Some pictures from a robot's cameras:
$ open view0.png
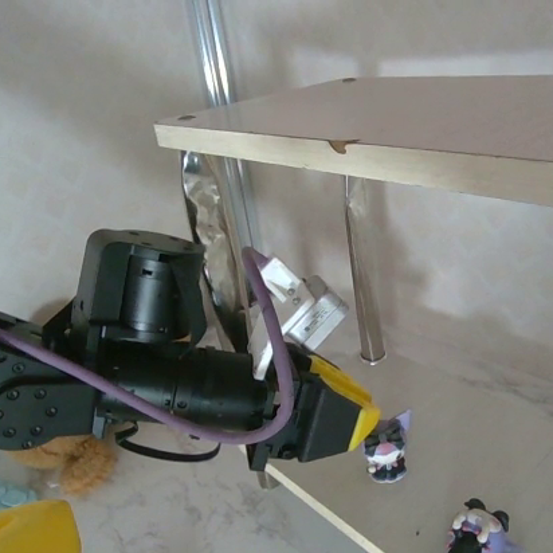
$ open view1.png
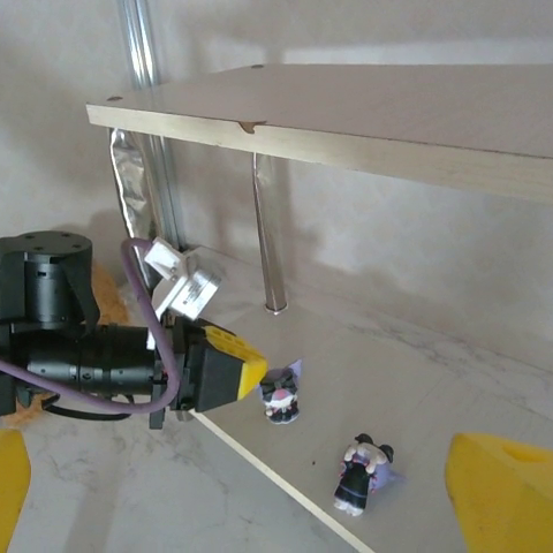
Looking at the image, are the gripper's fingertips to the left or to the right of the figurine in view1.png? left
